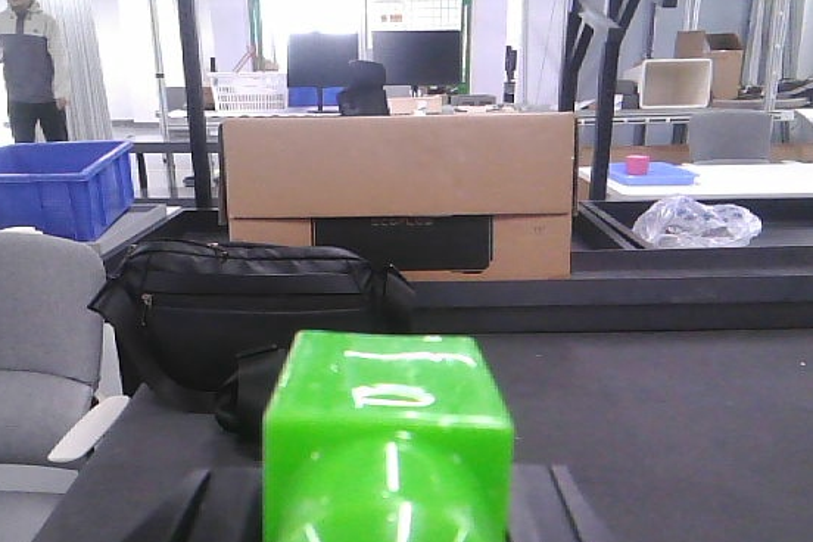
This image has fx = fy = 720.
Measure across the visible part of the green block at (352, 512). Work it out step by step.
True size ≈ 2.9 cm
Edges: (262, 512), (506, 514)
Apparent size = sqrt((506 - 262)^2 + (514 - 512)^2) = 244 px
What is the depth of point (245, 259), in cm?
82.5
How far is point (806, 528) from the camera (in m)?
0.571
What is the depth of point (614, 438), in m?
0.708
